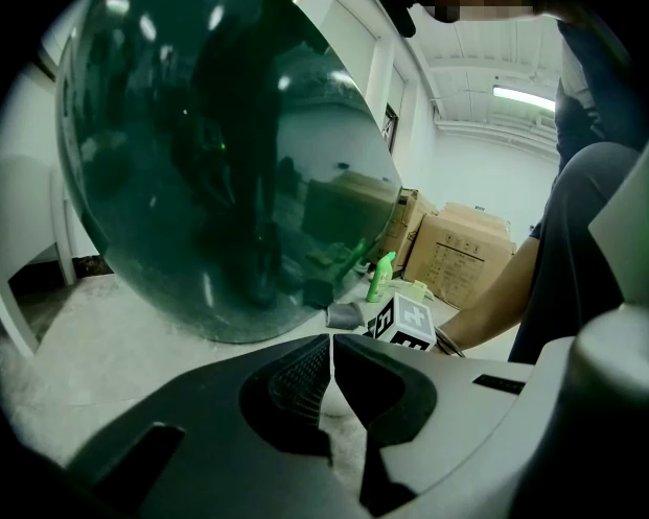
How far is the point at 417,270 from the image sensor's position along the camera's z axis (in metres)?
0.86

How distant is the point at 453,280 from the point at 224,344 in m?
0.99

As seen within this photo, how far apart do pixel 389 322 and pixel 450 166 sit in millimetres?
3377

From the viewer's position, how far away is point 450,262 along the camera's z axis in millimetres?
693

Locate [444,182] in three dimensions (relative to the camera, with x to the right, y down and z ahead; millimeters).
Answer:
(2138, -1384, 2233)

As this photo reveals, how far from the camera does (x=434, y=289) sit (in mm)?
774

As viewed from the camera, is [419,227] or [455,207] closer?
[419,227]

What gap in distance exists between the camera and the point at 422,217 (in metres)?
0.80

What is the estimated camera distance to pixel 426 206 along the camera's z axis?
79.1cm

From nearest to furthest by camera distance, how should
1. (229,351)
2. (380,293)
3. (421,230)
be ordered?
(229,351) < (380,293) < (421,230)

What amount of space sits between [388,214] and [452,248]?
1.362 ft

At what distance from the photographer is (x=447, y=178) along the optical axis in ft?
7.16

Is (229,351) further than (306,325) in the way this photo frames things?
No

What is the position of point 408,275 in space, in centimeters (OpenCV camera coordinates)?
(51.9, 9.9, 91.0)

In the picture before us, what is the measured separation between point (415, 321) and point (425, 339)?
26 millimetres

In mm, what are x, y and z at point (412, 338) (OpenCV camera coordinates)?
(102, 93, 158)

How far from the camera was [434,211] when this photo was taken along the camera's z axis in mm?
942

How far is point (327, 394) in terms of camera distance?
0.27 meters

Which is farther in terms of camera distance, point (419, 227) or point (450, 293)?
point (419, 227)

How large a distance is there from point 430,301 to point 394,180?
2.048 feet

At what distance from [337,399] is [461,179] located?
3400 mm

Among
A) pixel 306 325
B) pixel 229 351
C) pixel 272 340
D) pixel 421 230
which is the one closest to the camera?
pixel 229 351

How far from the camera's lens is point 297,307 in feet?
1.28
